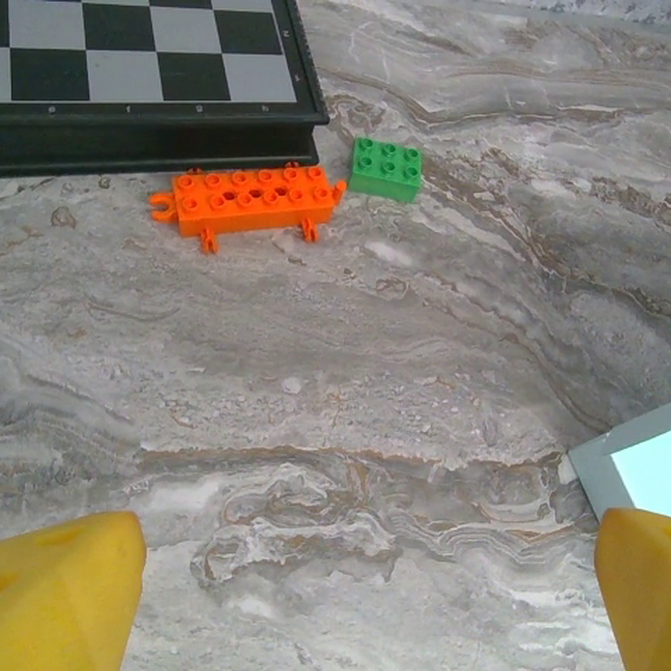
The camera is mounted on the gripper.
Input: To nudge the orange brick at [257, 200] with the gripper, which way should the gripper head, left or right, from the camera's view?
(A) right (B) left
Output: (B) left
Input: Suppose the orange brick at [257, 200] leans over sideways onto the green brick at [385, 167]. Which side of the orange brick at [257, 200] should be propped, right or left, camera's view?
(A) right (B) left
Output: (A) right
